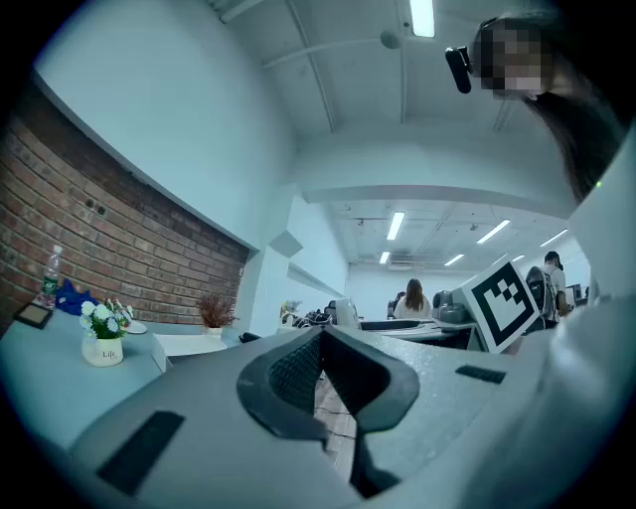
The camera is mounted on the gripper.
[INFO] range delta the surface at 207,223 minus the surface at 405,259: -3.91 metres.
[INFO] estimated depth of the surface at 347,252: 5.12 metres.
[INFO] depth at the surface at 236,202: 0.98 metres.
